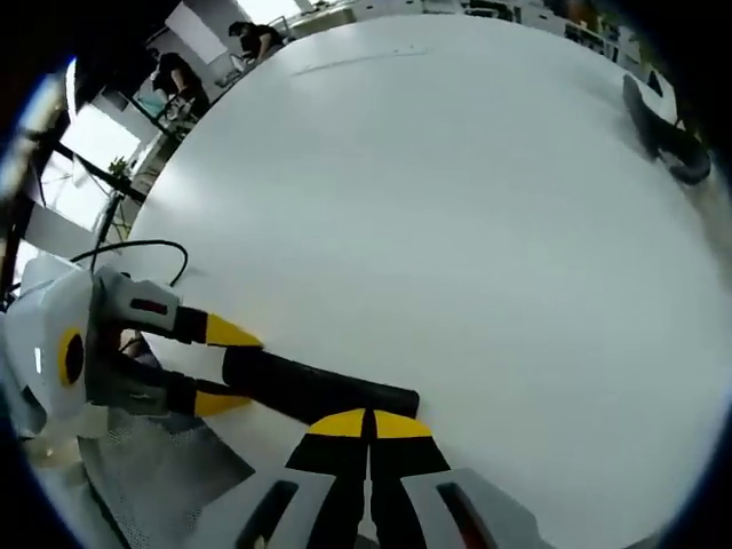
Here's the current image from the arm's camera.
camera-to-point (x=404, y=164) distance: 17.7 cm
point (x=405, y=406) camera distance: 12.5 cm
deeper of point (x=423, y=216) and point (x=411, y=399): point (x=423, y=216)
